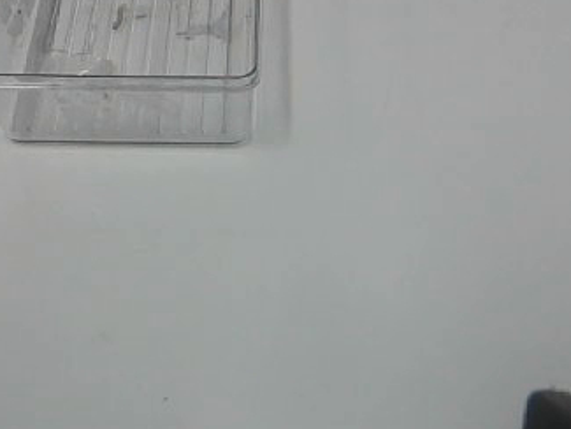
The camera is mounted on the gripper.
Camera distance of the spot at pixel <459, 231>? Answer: Approximately 40.3 cm.
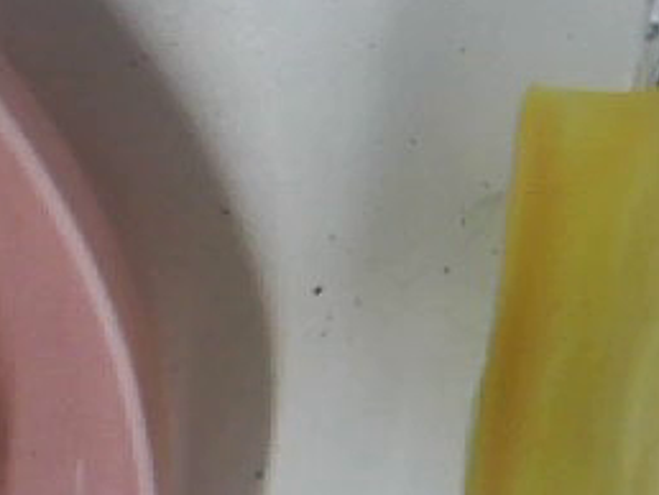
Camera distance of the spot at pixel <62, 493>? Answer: Approximately 21.1 cm.
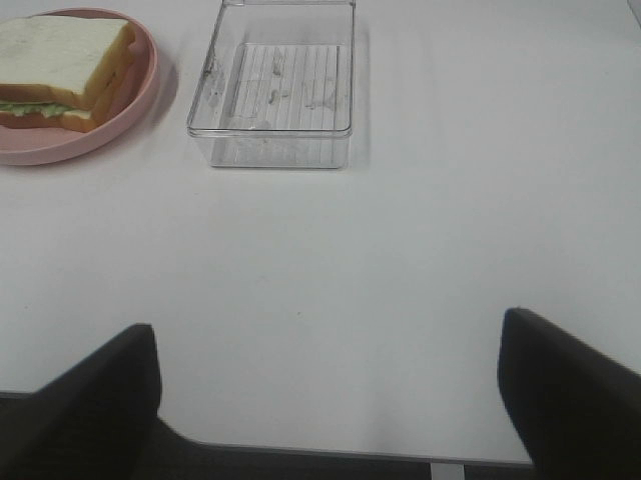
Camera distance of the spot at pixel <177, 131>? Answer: Approximately 46.2 cm.
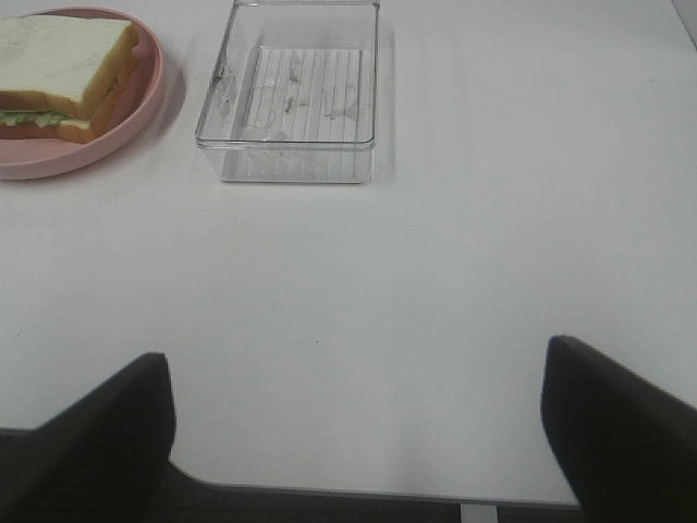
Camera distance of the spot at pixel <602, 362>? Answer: Approximately 10.1 cm.
